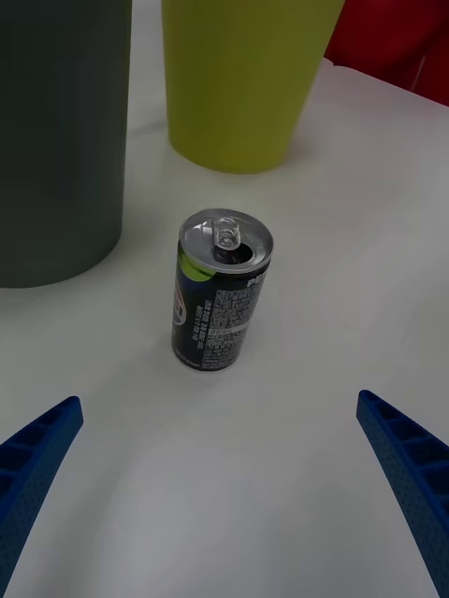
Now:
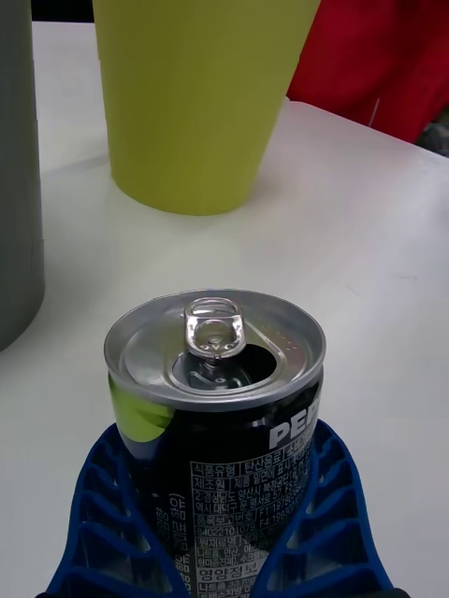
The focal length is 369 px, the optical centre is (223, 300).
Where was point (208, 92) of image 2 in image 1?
[251, 69]
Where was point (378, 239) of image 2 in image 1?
[396, 198]
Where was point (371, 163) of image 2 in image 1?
[404, 129]
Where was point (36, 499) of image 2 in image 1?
[127, 353]
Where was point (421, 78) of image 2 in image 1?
out of view
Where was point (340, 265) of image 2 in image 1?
[358, 218]
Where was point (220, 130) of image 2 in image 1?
[260, 101]
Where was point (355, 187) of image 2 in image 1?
[384, 151]
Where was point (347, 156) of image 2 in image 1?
[381, 121]
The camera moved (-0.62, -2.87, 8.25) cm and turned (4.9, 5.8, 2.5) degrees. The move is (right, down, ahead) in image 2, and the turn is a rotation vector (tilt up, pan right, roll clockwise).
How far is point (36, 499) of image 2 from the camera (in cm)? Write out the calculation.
In image 1: (127, 353)
Lens distortion: small
Without the rotation = (127, 353) rotated by (-4.9, -5.8, -2.5) degrees = (87, 393)
Shift in y = 393 - 499 = -106 px
Pixels from centre = 393 - 300 = 93 px
Depth = (focal length * move down - pixels from centre * move ahead) / shift = (369 * (-2.87) - 93 * 8.25) / (-106) = (-1059.03 - 767.25) / (-106) = -1826.28 / (-106) = 17.2 cm
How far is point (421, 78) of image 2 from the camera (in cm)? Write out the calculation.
In image 1: out of view, so can't triangulate
Depth ≈ 69.4 cm
